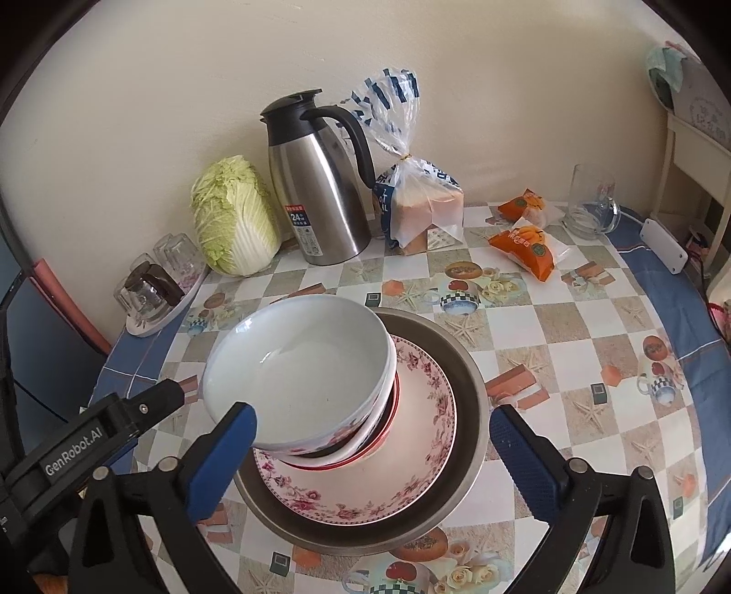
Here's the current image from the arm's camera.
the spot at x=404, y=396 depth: 25.0 centimetres
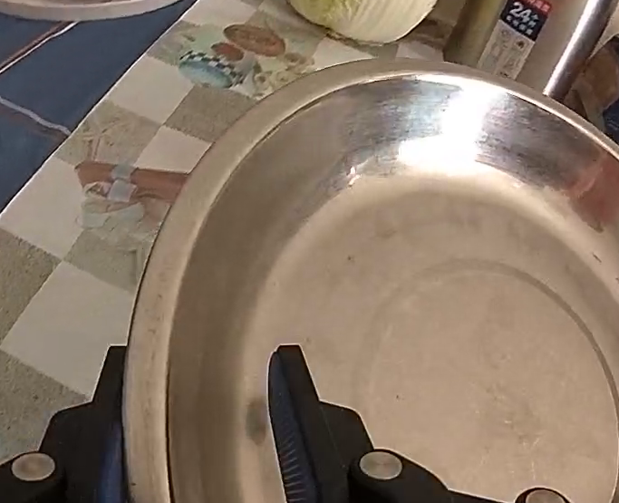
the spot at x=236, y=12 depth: 45.4 centimetres
